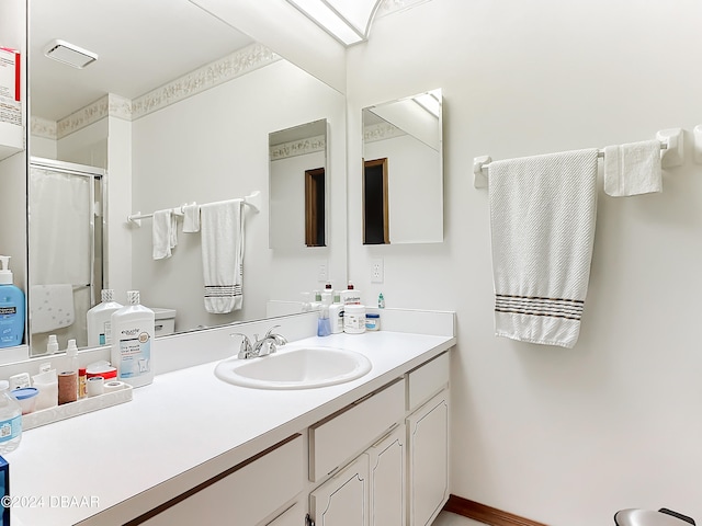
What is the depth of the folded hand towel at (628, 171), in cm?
133.6
